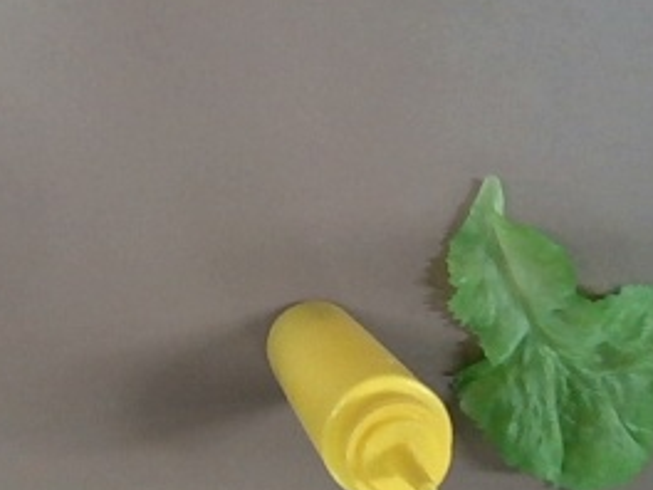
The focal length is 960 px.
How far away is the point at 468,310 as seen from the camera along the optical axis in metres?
0.49

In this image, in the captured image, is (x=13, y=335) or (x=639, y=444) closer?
(x=13, y=335)

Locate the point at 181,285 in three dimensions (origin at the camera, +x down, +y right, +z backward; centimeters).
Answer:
(2.0, -7.2, -46.8)

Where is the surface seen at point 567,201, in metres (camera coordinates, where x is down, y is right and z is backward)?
(-0.022, 0.117, -0.501)

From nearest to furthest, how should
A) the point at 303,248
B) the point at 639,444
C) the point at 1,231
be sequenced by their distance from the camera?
the point at 1,231, the point at 303,248, the point at 639,444

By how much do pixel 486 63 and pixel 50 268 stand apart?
23.4 centimetres

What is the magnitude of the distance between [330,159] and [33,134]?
144 millimetres

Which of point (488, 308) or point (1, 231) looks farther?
point (488, 308)

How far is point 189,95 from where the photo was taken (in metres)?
0.45

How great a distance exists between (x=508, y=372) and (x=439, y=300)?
48mm

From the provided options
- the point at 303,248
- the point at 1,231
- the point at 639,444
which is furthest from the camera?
the point at 639,444

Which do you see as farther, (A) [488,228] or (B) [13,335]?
(A) [488,228]

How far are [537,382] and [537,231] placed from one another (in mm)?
75

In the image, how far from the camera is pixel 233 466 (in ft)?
1.61

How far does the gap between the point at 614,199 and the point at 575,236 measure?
27mm

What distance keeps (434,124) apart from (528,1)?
0.243 ft

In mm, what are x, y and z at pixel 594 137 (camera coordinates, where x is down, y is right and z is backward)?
(-54, 130, -497)

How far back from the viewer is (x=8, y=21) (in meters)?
0.43

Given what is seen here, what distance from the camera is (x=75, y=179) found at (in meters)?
0.45

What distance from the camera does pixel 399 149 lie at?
0.48m

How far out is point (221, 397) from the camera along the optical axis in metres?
0.48

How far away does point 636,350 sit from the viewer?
0.51 meters

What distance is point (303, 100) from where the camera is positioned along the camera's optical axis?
1.522 feet
